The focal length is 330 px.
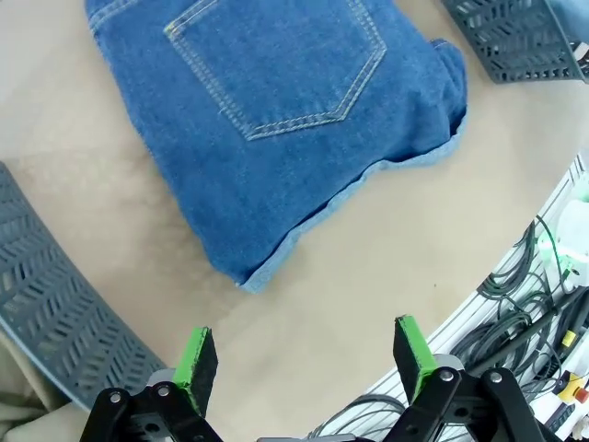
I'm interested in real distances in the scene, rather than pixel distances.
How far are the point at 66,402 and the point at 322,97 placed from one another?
32.0cm

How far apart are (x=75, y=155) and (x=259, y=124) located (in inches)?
6.47

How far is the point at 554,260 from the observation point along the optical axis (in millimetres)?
535

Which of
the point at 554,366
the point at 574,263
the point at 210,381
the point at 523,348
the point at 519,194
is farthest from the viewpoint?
the point at 554,366

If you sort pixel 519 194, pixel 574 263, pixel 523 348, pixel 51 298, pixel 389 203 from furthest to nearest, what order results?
1. pixel 523 348
2. pixel 574 263
3. pixel 519 194
4. pixel 389 203
5. pixel 51 298

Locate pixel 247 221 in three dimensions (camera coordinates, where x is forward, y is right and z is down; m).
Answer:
(0.240, -0.034, 0.000)

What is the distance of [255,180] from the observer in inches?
9.29

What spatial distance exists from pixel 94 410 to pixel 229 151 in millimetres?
190

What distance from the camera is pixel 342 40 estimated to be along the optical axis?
21.2 centimetres

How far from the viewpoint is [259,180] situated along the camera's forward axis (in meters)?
0.237

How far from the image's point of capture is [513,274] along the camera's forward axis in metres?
0.541

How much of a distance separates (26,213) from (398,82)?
0.323 metres

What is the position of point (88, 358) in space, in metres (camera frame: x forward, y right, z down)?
(0.192, -0.147, 0.098)

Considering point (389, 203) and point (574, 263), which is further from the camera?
point (574, 263)

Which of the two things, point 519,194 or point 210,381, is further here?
point 519,194

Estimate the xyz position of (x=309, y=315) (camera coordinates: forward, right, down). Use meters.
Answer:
(0.310, 0.015, 0.090)

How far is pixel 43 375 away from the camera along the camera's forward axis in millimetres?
189

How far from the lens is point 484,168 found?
0.320 m

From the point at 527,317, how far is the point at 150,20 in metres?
0.770

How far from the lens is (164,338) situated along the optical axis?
0.286 metres

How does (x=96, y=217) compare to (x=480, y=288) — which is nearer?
(x=96, y=217)

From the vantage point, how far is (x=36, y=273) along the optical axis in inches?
7.71

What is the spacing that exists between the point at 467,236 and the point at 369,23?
242 mm
